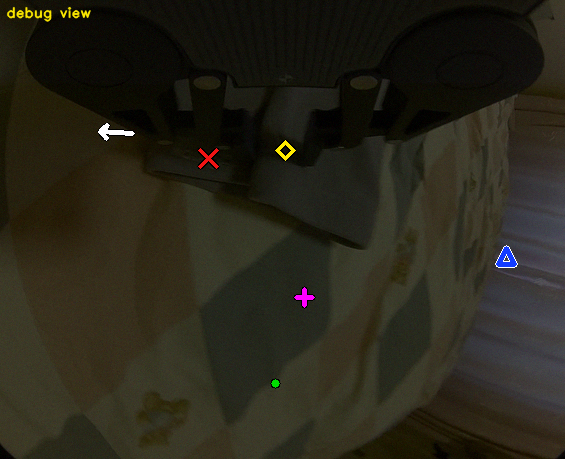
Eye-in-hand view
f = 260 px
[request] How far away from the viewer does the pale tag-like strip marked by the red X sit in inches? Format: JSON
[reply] {"result_in": 5.3}
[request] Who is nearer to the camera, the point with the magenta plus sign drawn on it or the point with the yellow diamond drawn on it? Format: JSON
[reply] {"result": "point with the yellow diamond drawn on it"}
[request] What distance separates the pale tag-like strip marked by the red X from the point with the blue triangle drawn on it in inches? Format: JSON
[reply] {"result_in": 73.6}
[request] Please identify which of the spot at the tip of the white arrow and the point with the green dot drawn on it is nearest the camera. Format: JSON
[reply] {"result": "spot at the tip of the white arrow"}
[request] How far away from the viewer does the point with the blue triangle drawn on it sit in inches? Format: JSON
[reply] {"result_in": 49.2}
